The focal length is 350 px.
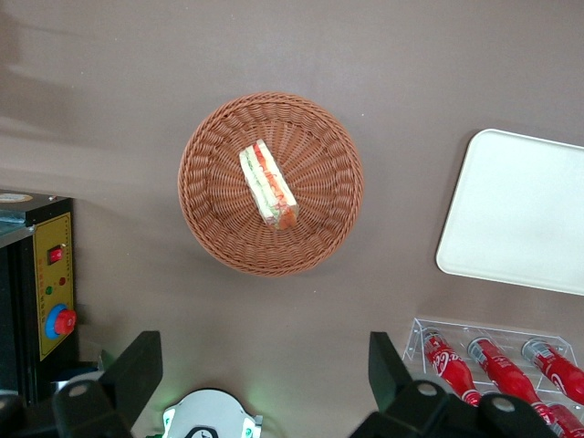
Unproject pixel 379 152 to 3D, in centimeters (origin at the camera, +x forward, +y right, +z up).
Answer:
(60.6, 14.5, 12.2)

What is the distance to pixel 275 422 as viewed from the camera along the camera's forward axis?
29.27 inches

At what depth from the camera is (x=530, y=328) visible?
0.701m

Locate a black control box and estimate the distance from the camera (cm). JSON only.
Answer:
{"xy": [50, 283], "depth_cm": 56.7}

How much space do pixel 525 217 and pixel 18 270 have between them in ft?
2.717

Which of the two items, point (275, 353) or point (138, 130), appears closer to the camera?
point (138, 130)

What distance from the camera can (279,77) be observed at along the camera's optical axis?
571mm

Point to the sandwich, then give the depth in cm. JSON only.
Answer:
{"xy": [268, 184], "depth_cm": 51.7}

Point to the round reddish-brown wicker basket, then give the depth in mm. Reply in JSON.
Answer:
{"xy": [209, 192], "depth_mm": 602}

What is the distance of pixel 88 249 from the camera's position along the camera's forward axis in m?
0.637

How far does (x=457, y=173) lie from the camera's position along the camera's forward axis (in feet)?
2.029

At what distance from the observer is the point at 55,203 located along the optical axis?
22.11 inches

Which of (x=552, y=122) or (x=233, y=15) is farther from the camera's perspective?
(x=552, y=122)

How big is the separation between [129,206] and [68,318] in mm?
214

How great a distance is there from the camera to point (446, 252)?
0.652m

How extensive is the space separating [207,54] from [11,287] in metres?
0.451

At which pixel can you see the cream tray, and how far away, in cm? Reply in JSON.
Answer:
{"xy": [520, 209], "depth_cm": 63.5}

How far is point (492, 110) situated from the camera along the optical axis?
0.592m

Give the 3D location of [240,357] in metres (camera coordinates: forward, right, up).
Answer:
(0.702, -0.107, -0.265)

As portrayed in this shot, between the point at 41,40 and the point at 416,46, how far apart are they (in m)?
0.589
